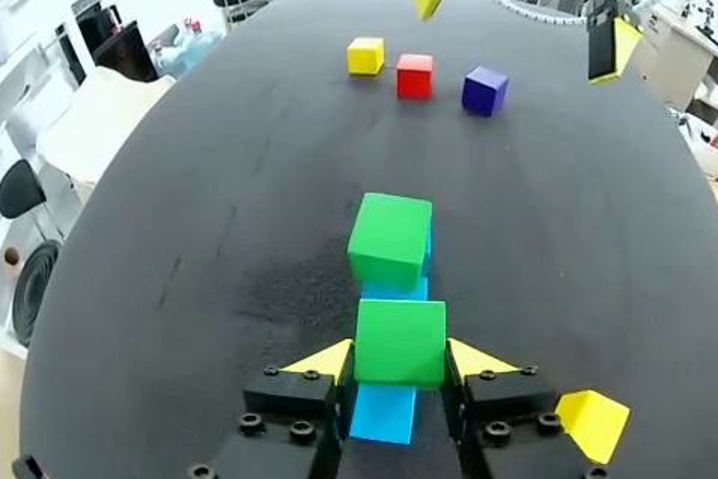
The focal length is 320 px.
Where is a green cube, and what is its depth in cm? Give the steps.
Location: (402, 333)
Edge pixels: (355, 340), (444, 345)
Apparent size = √((444 - 355)² + (345 - 340)²) = 89 px
True size ≈ 3.0 cm
Depth = focal length · true size / apparent size = 320 · 3.0 / 89 = 10.8 cm
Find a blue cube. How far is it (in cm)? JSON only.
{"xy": [485, 88], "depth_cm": 24.3}
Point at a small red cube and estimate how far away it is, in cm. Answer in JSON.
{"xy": [416, 67], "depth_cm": 25.4}
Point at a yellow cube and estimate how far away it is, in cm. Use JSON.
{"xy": [365, 51], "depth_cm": 28.0}
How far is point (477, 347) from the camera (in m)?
0.157
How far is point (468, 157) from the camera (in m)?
0.234
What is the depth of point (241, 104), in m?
0.280
